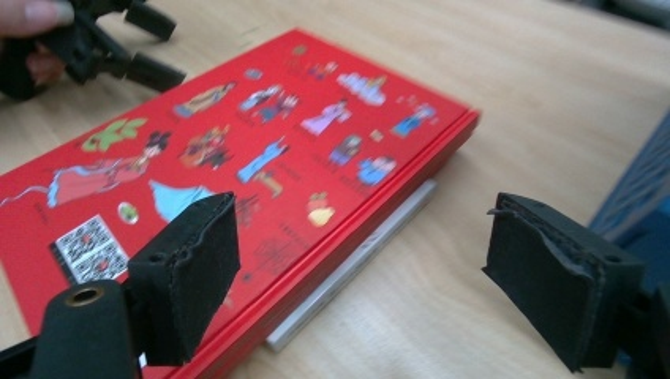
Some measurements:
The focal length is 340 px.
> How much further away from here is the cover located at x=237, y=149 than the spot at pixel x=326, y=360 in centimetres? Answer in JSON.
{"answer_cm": 3.8}
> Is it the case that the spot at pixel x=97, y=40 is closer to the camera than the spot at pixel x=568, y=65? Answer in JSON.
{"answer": true}
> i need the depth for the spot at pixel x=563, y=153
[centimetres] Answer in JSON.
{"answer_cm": 24.0}
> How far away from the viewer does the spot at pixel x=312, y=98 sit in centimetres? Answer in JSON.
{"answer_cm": 22.8}
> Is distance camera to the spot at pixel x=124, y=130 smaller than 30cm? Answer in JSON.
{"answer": true}
